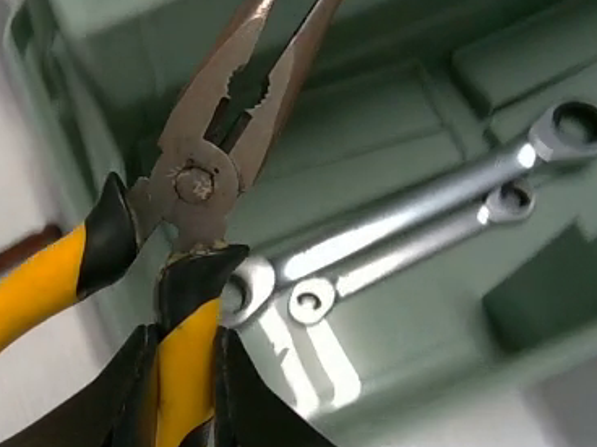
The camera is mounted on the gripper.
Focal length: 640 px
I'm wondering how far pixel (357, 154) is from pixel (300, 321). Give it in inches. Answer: 3.8 inches.
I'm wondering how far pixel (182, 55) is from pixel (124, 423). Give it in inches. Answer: 5.9 inches.
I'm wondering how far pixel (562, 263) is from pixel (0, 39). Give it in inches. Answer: 13.1 inches.
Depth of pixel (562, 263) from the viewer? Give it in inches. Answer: 10.0 inches.
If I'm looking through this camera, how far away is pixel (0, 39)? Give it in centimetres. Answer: 37.8 centimetres.
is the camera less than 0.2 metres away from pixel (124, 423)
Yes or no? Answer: Yes.
